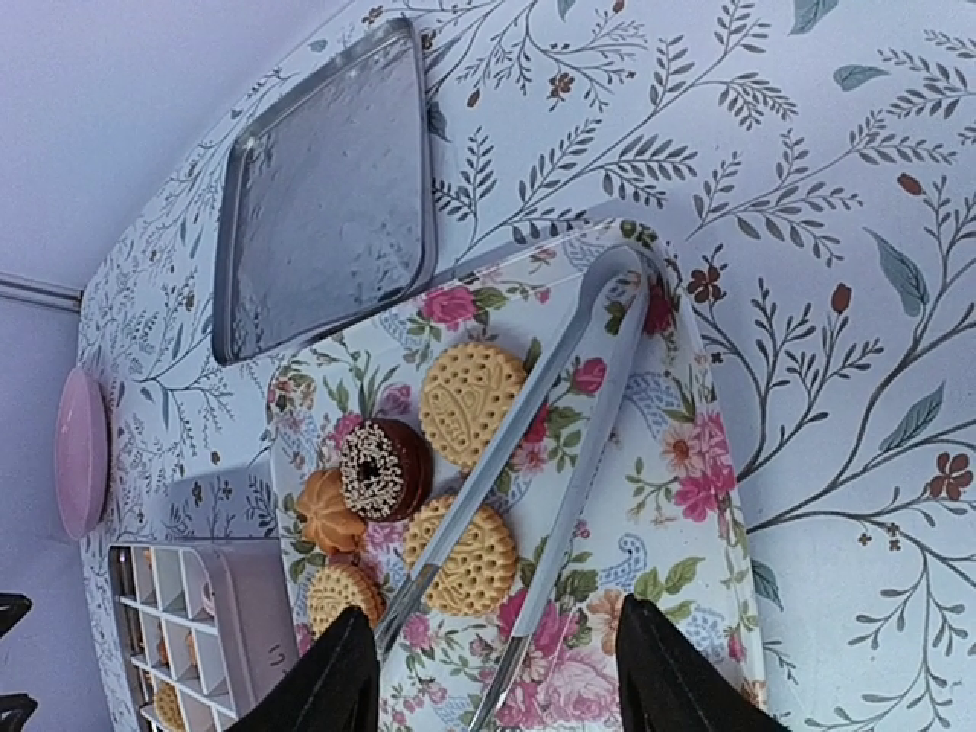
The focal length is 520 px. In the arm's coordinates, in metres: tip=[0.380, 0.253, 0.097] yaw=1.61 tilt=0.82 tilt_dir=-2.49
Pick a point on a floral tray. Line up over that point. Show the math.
Floral tray: at (694, 504)
Where the gripper would land: (627, 556)
Gap right in the picture ≈ 0.024 m
Gap up in the picture ≈ 0.017 m
Picture right, in the arm's axes = (cos(yaw), sin(yaw)) = (cos(1.61), sin(1.61)) = (-0.039, 0.999)
Picture up, in the arm's axes = (-sin(yaw), cos(yaw)) = (-0.999, -0.039)
Move = gap right × picture right + gap up × picture up = 0.024 × (-0.039, 0.999) + 0.017 × (-0.999, -0.039) = (-0.018, 0.023) m
Target = tip + move = (0.380, 0.253) + (-0.018, 0.023) = (0.362, 0.276) m
Distance to move = √((-0.018)² + 0.023²) = 0.029 m
Already lined up (within 0.02 m)? 0.029 ≥ 0.02, so no
